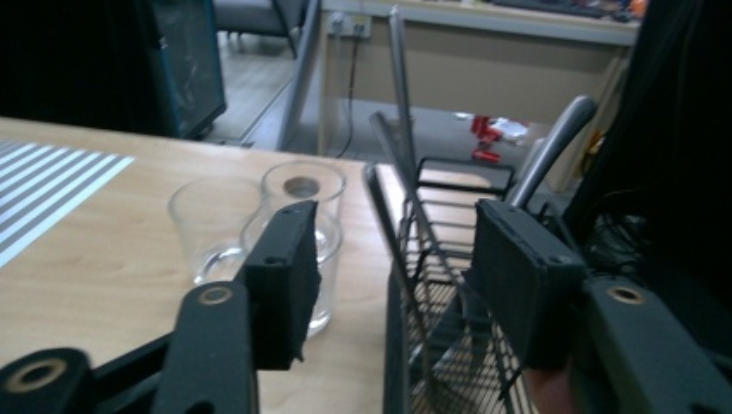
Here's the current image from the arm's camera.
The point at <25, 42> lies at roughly 1.3 m from the camera.
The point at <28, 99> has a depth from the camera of 1.3 m.
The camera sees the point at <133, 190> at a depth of 0.4 m.
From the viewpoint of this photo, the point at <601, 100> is 1.6 m away.
